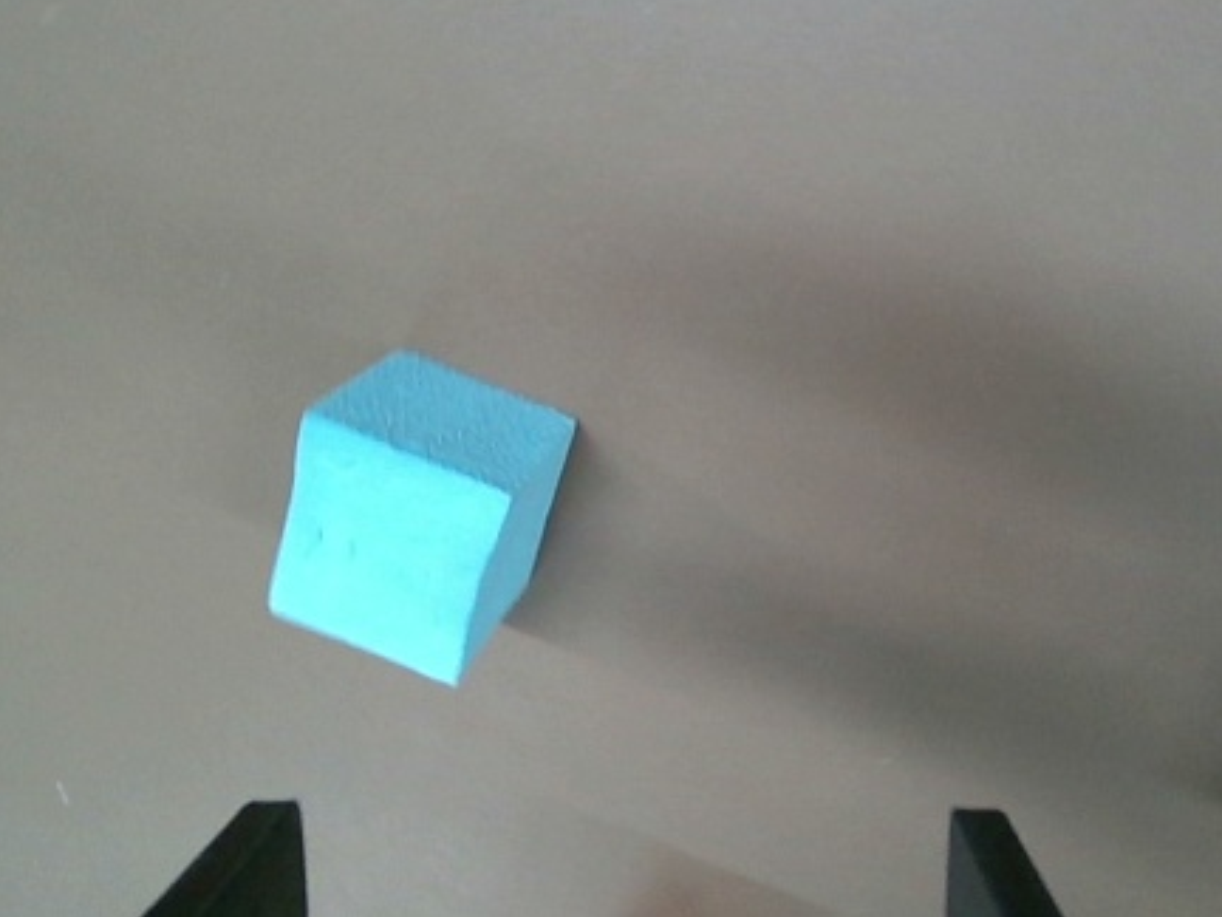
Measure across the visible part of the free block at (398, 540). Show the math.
Physical span ≈ 8.5 cm
Edge pixels: (358, 645), (464, 374)
Apparent span = √((464 − 358)² + (645 − 374)²) = 291 px
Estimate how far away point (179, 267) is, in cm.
34.2
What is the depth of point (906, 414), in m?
0.32
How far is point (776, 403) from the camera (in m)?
0.32
